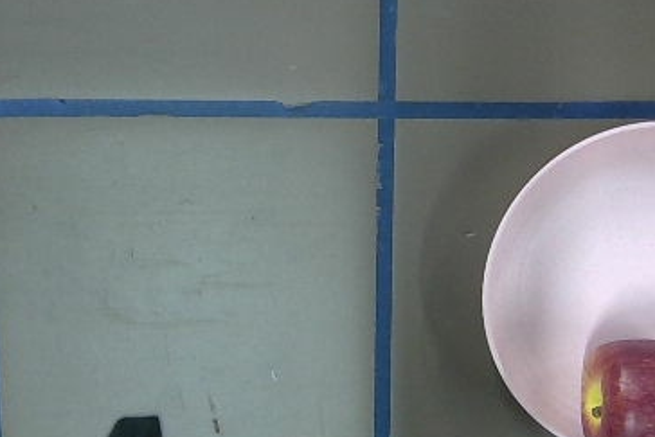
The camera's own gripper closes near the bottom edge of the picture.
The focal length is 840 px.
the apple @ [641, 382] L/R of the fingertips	Right
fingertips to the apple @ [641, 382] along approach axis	10.6 in
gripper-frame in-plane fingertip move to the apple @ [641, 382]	5.2 in to the right, 3.8 in down
